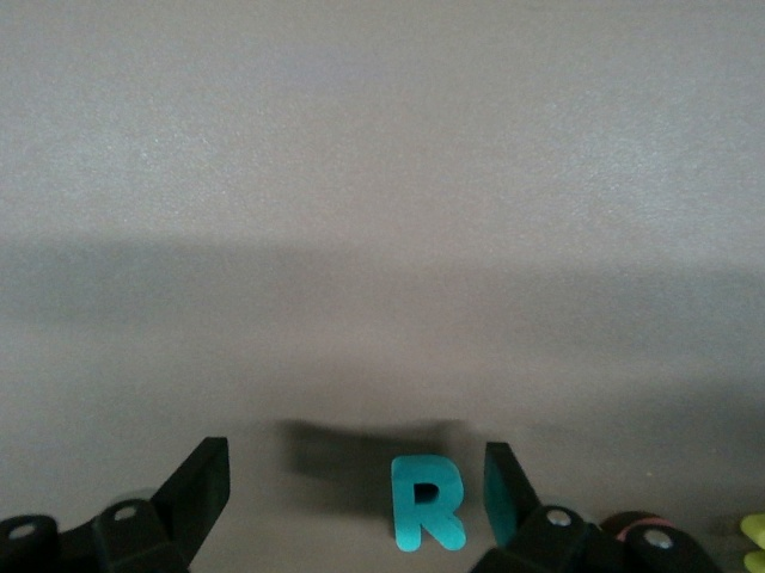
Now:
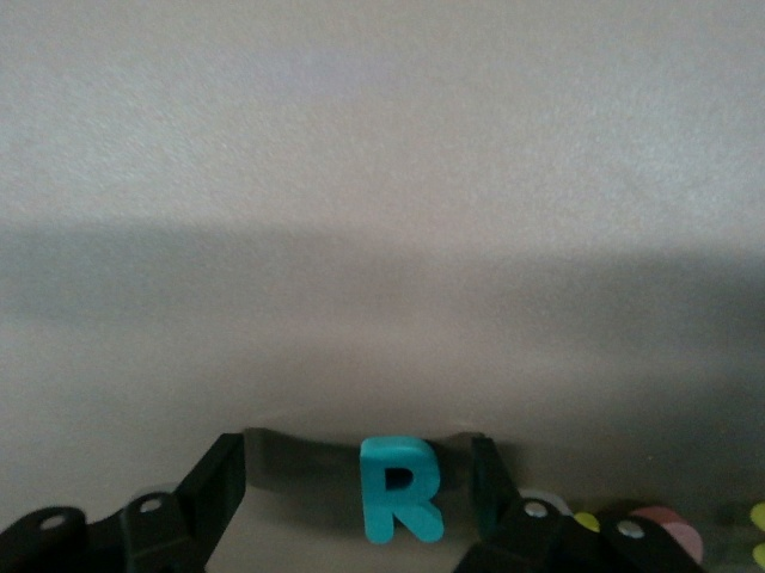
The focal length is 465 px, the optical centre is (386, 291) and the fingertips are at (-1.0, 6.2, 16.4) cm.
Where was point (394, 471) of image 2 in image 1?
[422, 486]
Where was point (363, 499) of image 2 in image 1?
[395, 510]
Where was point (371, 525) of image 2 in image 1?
[400, 534]
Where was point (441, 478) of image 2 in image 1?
[464, 493]
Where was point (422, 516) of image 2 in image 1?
[447, 526]
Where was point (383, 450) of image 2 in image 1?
[411, 467]
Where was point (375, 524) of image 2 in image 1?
[405, 534]
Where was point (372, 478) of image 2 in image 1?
[402, 492]
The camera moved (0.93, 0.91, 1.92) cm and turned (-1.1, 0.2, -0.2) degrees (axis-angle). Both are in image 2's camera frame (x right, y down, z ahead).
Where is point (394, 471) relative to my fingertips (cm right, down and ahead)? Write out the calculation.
In image 1: (422, 486)
Lens distortion: small
Without the rotation = (422, 486) rotated by (1.1, -0.2, 0.2) degrees = (419, 476)
Shift in x = 419 − 394 = 25 px
Pixels from centre = 419 − 386 = 33 px
Depth = (focal length × move right − pixels from centre × move ahead) ÷ shift = (465 × 0.93 − 33 × 1.92) ÷ 25 = (432.45 − 63.36) ÷ 25 = 369.09 ÷ 25 = 14.8 cm
Right of the camera = (x − centre x) × depth ÷ focal length = (394 − 386) × 14.8 ÷ 465 = 0.3 cm
Down from the camera = (y − centre y) × depth ÷ focal length = (471 − 291) × 14.8 ÷ 465 = 5.7 cm
Offset = (right, down, depth) − fingertips = (0.3, 5.7, 14.8) − (-1.0, 6.2, 16.4) = (1.3, -0.5, -1.6) cm
Between the fingers? yes
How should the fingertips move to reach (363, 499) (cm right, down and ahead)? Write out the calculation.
In image 1: (395, 510)
Lens distortion: small
Without the rotation = (395, 510) rotated by (1.1, -0.2, 0.2) degrees = (393, 499)
Shift in x = 393 − 363 = 30 px
Pixels from centre = 393 − 386 = 7 px
Depth = (focal length × move right − pixels from centre × move ahead) ÷ shift = (465 × 0.93 − 7 × 1.92) ÷ 30 = (432.45 − 13.44) ÷ 30 = 419.01 ÷ 30 = 14.0 cm
Right of the camera = (x − centre x) × depth ÷ focal length = (363 − 386) × 14.0 ÷ 465 = -0.7 cm
Down from the camera = (y − centre y) × depth ÷ focal length = (499 − 291) × 14.0 ÷ 465 = 6.3 cm
Offset = (right, down, depth) − fingertips = (-0.7, 6.3, 14.0) − (-1.0, 6.2, 16.4) = (0.3, 0.1, -2.4) cm
Between the fingers? yes
